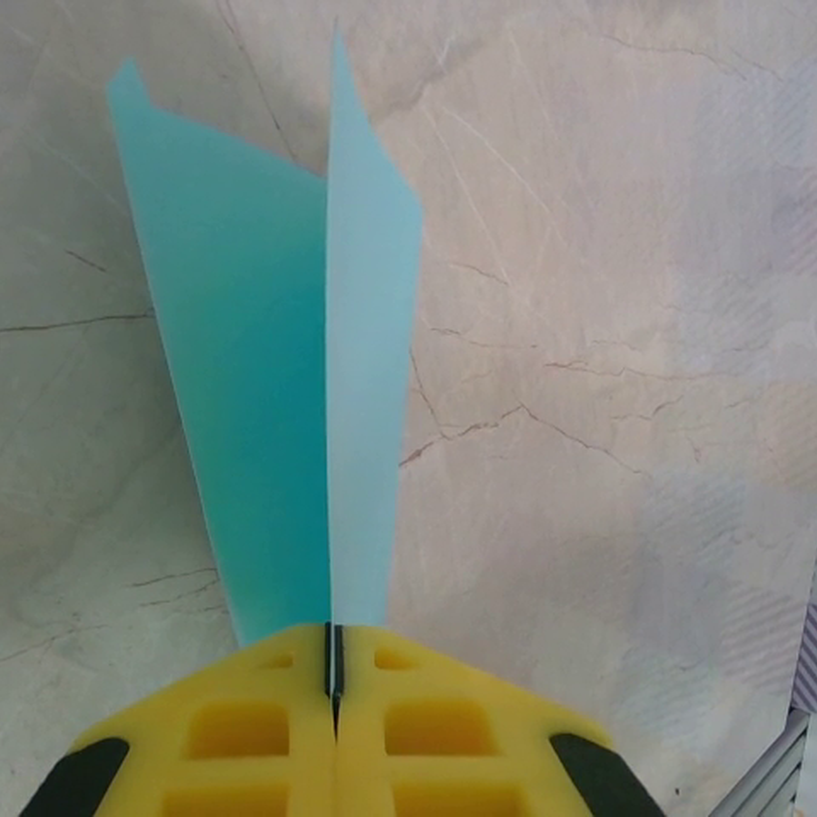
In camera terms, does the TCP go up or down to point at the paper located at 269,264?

Up.

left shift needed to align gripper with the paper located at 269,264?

Yes.

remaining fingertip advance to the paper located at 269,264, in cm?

5.2 cm.

